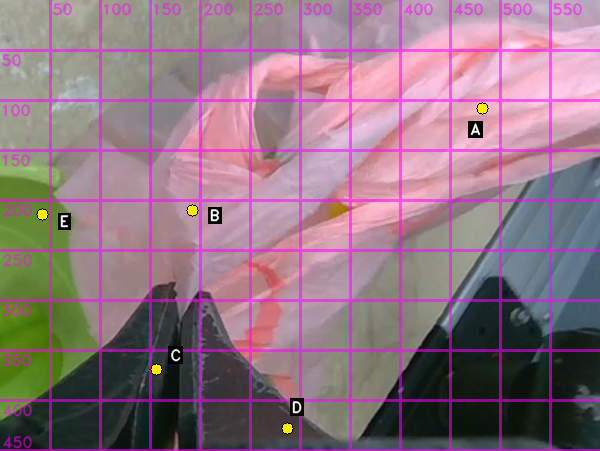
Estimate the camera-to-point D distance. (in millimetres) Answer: Somewhere near 76 mm.
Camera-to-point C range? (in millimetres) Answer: I'd estimate 96 mm.
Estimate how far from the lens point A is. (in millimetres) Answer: About 176 mm from the camera.
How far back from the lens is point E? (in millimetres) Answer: Point E sits about 284 mm away.
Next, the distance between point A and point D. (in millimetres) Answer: 124 mm
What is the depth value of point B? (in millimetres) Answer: 141 mm.
